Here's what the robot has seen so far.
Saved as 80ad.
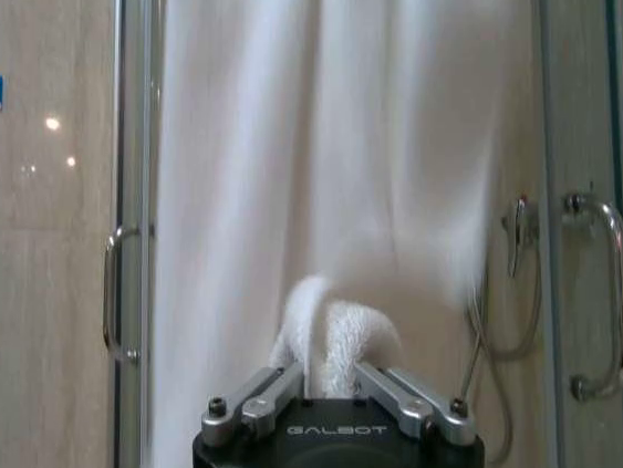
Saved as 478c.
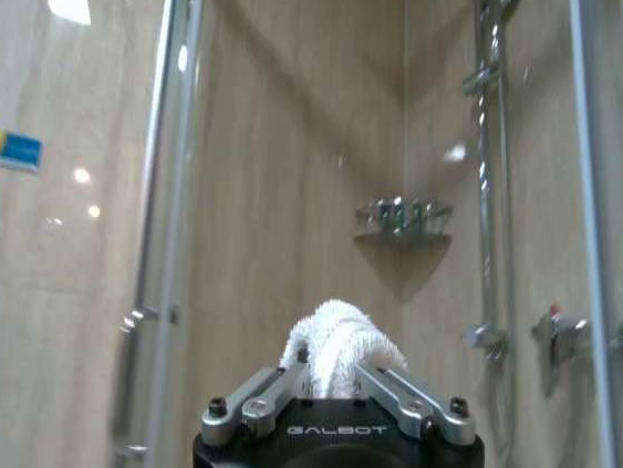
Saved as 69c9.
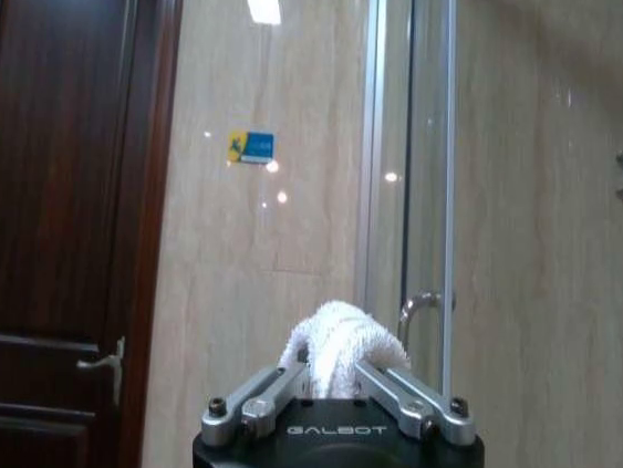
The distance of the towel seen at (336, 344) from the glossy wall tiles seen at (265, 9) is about 97.1 centimetres.
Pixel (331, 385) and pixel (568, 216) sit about 99.8 centimetres from each other.
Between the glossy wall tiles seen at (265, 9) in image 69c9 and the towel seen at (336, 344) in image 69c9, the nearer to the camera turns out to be the towel.
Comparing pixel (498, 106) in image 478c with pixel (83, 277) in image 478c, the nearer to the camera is pixel (83, 277) in image 478c.
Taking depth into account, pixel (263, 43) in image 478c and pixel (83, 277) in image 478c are 74.0 centimetres apart.
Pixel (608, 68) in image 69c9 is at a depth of 95.1 centimetres.
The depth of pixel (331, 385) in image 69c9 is 15.4 centimetres.
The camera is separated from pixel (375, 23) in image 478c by 137.6 centimetres.
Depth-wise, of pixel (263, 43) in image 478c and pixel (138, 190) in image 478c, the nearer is pixel (138, 190) in image 478c.
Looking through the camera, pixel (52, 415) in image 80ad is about 81.0 centimetres away.
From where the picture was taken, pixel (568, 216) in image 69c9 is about 91.2 centimetres away.
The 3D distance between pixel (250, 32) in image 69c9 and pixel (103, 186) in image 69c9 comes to 54.5 centimetres.
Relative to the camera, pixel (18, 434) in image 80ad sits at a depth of 78.3 centimetres.
